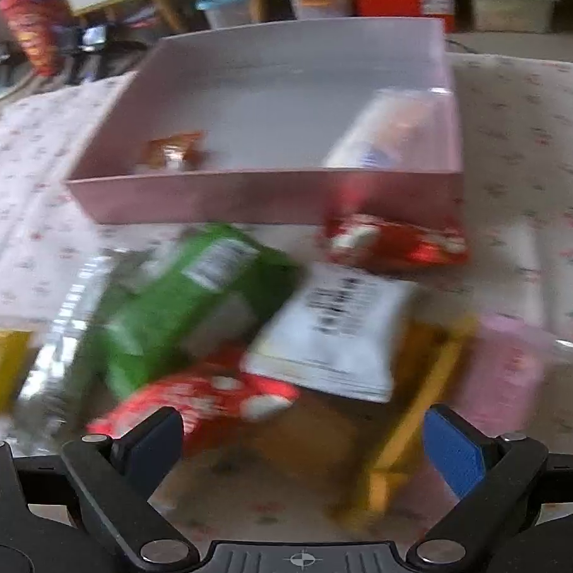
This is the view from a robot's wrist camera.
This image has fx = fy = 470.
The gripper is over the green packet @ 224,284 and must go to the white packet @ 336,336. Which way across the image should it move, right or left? right
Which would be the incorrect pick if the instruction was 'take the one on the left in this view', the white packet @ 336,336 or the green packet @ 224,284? the white packet
